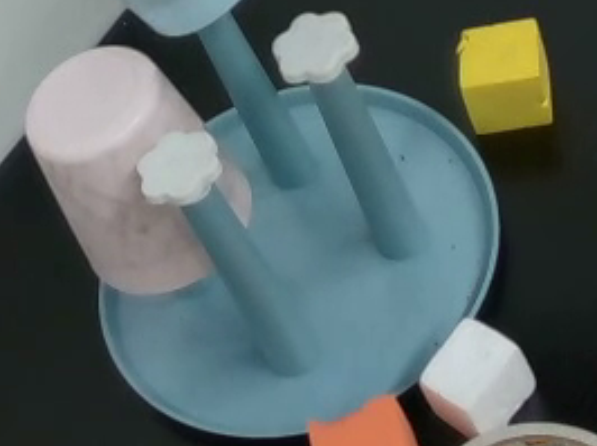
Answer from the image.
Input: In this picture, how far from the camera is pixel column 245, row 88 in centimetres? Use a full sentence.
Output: The depth at pixel column 245, row 88 is 62.0 centimetres.
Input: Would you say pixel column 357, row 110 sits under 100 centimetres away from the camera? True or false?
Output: true
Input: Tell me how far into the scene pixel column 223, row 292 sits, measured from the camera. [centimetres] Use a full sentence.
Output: The distance between the camera and pixel column 223, row 292 comes out to 64.5 centimetres.
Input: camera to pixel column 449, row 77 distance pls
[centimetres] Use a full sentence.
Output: In this image, the depth of pixel column 449, row 77 is roughly 68.8 centimetres.
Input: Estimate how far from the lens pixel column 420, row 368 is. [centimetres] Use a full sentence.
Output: Pixel column 420, row 368 has a depth from the camera of 58.3 centimetres.
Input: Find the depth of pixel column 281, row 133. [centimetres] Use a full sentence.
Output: The camera is separated from pixel column 281, row 133 by 65.3 centimetres.
